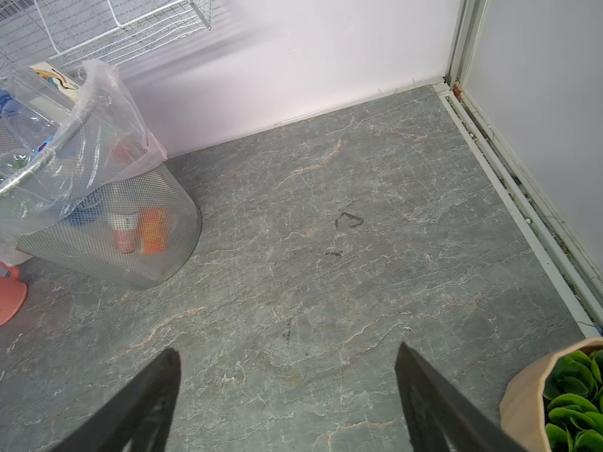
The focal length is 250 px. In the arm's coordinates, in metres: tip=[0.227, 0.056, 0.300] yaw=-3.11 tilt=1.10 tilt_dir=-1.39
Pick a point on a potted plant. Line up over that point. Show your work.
Potted plant: pixel (574, 402)
Spot straight below the gripper: (351, 392)
Gap right in the picture ≈ 0.168 m
Gap up in the picture ≈ -0.012 m
Picture right, in the arm's axes = (cos(yaw), sin(yaw)) = (cos(-3.11), sin(-3.11)) = (-1.000, -0.032)
Picture up, in the arm's axes = (-sin(yaw), cos(yaw)) = (0.032, -1.000)
Move = gap right · picture right + gap up · picture up = 0.168 · (-1.000, -0.032) + (-0.012) · (0.032, -1.000) = (-0.168, 0.007) m
Goal = tip + move = (0.227, 0.056) + (-0.168, 0.007) = (0.059, 0.063) m
Distance to move = √((-0.168)² + 0.007²) = 0.168 m
Lined up before moving (within 0.02 m)? 0.168 ≥ 0.02, so no
